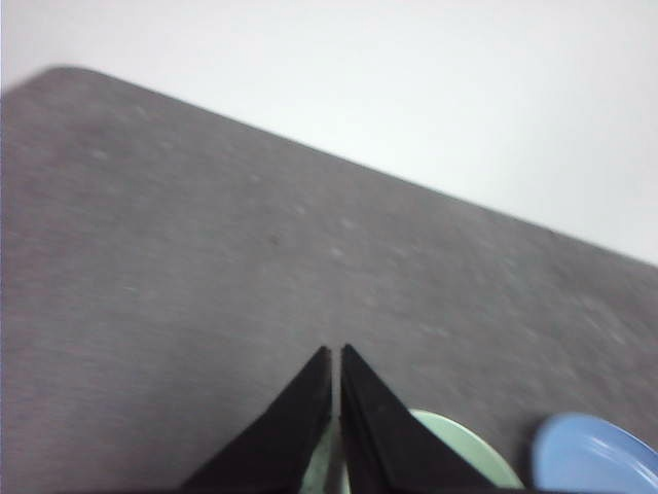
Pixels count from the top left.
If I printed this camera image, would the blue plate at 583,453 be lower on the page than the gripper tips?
yes

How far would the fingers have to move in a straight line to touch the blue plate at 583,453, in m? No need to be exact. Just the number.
0.43

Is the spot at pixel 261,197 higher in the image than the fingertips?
yes

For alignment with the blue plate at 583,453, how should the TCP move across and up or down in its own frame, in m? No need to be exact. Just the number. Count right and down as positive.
(0.23, 0.27)

